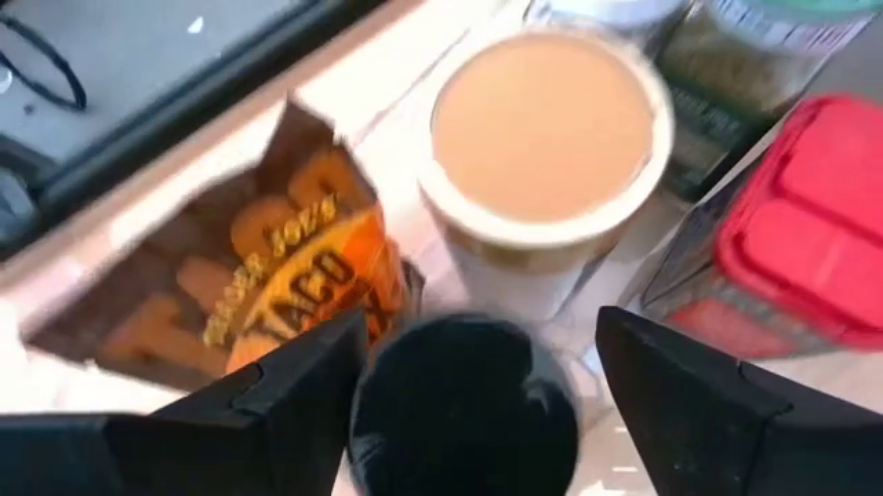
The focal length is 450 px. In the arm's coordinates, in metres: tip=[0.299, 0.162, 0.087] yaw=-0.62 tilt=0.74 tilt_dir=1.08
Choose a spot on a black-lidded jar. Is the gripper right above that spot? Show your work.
Black-lidded jar: pixel (462, 405)
Going straight down, the gripper lands at: (486, 329)
Offset right in the image ≈ -0.003 m
Offset up in the image ≈ -0.020 m
Image right, in the arm's axes = (cos(yaw), sin(yaw)) = (cos(-0.62), sin(-0.62)) = (0.814, -0.581)
Image up, in the arm's axes = (-sin(yaw), cos(yaw)) = (0.581, 0.814)
Move = offset right × image right + offset up × image up = -0.003 × (0.814, -0.581) + (-0.020) × (0.581, 0.814) = (-0.014, -0.015) m
New position = tip + move = (0.299, 0.162) + (-0.014, -0.015) = (0.285, 0.147) m
Distance to move = √((-0.014)² + (-0.015)²) = 0.021 m
Lined up (within 0.02 m)? 0.021 ≥ 0.02, so no
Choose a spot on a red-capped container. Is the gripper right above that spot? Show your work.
Red-capped container: pixel (794, 234)
Going straight down, the gripper lands at: (486, 329)
Offset right in the image ≈ 0.081 m
Offset up in the image ≈ 0.024 m
Image right, in the arm's axes = (cos(yaw), sin(yaw)) = (cos(-0.62), sin(-0.62)) = (0.814, -0.581)
Image up, in the arm's axes = (-sin(yaw), cos(yaw)) = (0.581, 0.814)
Move = offset right × image right + offset up × image up = 0.081 × (0.814, -0.581) + 0.024 × (0.581, 0.814) = (0.080, -0.028) m
New position = tip + move = (0.299, 0.162) + (0.080, -0.028) = (0.379, 0.134) m
Distance to move = √(0.080² + (-0.028)²) = 0.085 m
Lined up (within 0.02 m)? 0.085 ≥ 0.02, so no
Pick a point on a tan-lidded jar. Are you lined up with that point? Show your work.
Tan-lidded jar: pixel (545, 138)
Going straight down, the gripper lands at: (486, 329)
Offset right in the image ≈ 0.016 m
Offset up in the image ≈ 0.038 m
Image right, in the arm's axes = (cos(yaw), sin(yaw)) = (cos(-0.62), sin(-0.62)) = (0.814, -0.581)
Image up, in the arm's axes = (-sin(yaw), cos(yaw)) = (0.581, 0.814)
Move = offset right × image right + offset up × image up = 0.016 × (0.814, -0.581) + 0.038 × (0.581, 0.814) = (0.035, 0.022) m
New position = tip + move = (0.299, 0.162) + (0.035, 0.022) = (0.334, 0.184) m
Distance to move = √(0.035² + 0.022²) = 0.041 m
Lined up (within 0.02 m)? 0.041 ≥ 0.02, so no
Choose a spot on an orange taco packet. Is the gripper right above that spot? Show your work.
Orange taco packet: pixel (264, 281)
Going straight down, the gripper lands at: (486, 329)
Offset right in the image ≈ -0.059 m
Offset up in the image ≈ 0.013 m
Image right, in the arm's axes = (cos(yaw), sin(yaw)) = (cos(-0.62), sin(-0.62)) = (0.814, -0.581)
Image up, in the arm's axes = (-sin(yaw), cos(yaw)) = (0.581, 0.814)
Move = offset right × image right + offset up × image up = -0.059 × (0.814, -0.581) + 0.013 × (0.581, 0.814) = (-0.040, 0.045) m
New position = tip + move = (0.299, 0.162) + (-0.040, 0.045) = (0.259, 0.207) m
Distance to move = √((-0.040)² + 0.045²) = 0.060 m
Lined up (within 0.02 m)? 0.060 ≥ 0.02, so no
